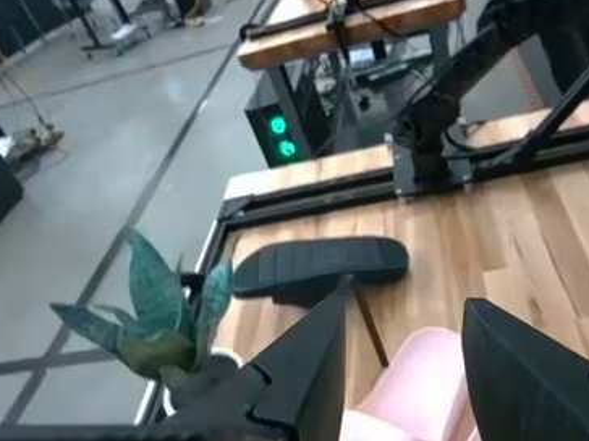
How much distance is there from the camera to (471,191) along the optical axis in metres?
0.81

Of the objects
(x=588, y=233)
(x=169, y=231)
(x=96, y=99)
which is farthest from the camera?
(x=96, y=99)

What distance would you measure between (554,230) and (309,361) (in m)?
0.70

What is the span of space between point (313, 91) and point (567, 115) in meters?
1.75

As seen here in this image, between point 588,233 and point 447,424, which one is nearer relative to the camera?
point 447,424

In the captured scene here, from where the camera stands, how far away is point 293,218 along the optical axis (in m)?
0.92

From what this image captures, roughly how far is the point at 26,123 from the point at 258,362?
5310 mm

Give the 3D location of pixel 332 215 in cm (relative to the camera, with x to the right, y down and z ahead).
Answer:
(6.7, -0.8, 89.2)

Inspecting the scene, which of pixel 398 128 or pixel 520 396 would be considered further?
pixel 398 128

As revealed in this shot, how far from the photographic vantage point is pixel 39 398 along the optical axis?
217.1 centimetres

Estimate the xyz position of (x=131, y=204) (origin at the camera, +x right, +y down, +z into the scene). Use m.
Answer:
(-0.941, -0.092, 3.246)

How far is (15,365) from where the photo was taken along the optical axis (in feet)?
7.82

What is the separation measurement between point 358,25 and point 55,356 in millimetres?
1830

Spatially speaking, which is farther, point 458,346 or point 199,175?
point 199,175

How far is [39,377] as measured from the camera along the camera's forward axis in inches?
89.29

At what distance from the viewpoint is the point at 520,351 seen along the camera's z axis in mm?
75

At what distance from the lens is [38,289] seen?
9.267ft

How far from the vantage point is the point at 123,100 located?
15.837 ft

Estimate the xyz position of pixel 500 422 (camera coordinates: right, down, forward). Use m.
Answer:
(0.033, 0.032, 0.078)

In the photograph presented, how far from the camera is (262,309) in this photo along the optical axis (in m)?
0.77

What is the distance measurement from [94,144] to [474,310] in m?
4.42

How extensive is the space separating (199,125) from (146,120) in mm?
631

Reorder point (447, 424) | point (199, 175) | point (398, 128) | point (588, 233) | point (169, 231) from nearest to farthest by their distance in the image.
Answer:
point (447, 424) → point (588, 233) → point (398, 128) → point (169, 231) → point (199, 175)
